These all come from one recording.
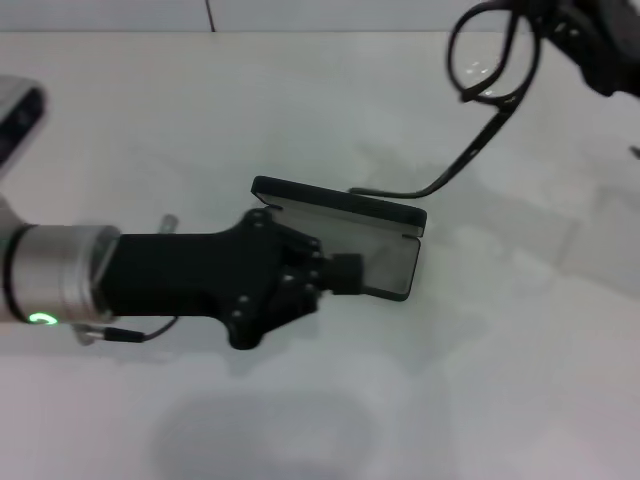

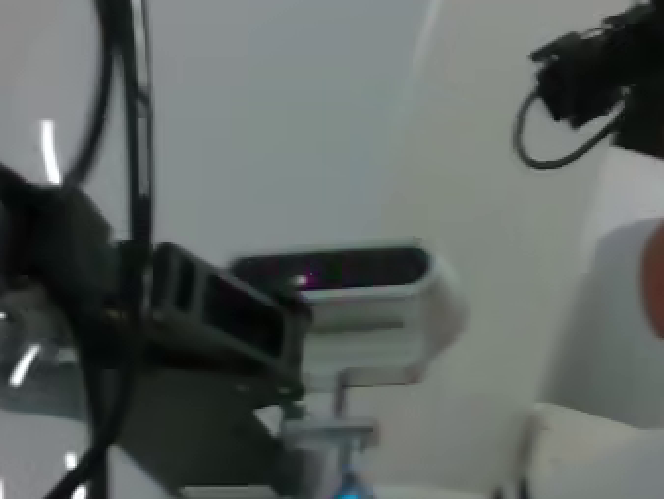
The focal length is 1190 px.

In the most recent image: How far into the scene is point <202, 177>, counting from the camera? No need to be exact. 811 mm
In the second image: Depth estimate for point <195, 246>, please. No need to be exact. 806 mm
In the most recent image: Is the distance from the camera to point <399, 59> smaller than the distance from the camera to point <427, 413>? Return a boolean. true
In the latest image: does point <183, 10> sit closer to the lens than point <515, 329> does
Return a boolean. true
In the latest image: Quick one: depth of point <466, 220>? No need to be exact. 1696 mm
